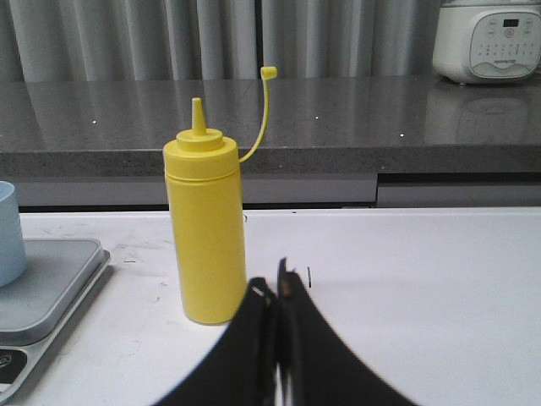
Estimate depth: the white rice cooker located at (490, 38). Give it in centimetres. Answer in JSON. -> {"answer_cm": 85.4}
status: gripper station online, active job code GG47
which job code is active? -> The active job code is GG47.
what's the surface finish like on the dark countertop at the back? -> glossy, dark and speckled
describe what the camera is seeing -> A yellow squeeze bottle stands on a white surface next to a grey scale-like device with a light blue object on it, with a dark countertop and a white appliance behind and dark gripper fingers in front.
What's the straight distance from pixel (176, 205) over to the bottle located at (204, 229) in centimetres? Answer in JSON. -> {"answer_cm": 3.0}
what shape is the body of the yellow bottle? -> It's a tall cylinder.
